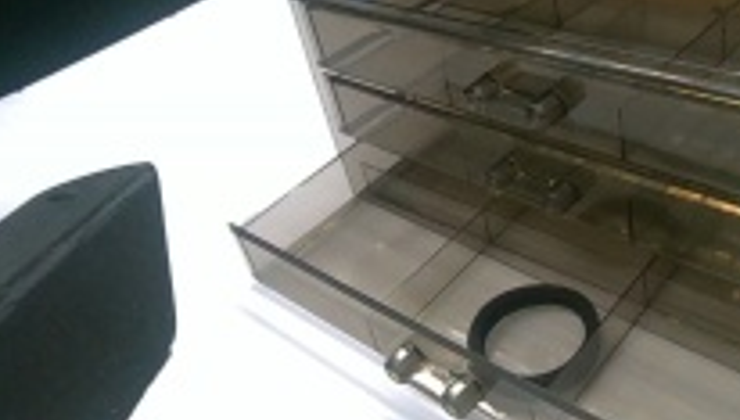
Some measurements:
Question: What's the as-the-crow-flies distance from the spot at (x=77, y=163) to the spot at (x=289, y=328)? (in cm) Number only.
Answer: 20.6

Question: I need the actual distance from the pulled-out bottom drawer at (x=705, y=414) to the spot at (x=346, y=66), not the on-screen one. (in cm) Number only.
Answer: 18.3

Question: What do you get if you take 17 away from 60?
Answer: 43

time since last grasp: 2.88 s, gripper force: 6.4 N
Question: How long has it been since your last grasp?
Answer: It has been 2.88 s since my last grasp.

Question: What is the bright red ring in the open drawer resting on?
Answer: The ring is black, not red, and it's resting on the floor of the open drawer.

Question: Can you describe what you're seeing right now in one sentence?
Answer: I see a tinted see-through set of drawers on a white surface, with the lowest visible drawer open and holding a black ring, and dark gripper parts at the left of the view.

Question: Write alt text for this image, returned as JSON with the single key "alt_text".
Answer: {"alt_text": "A smoky transparent drawer unit on a white surface, with one drawer pulled open and a black ring inside."}

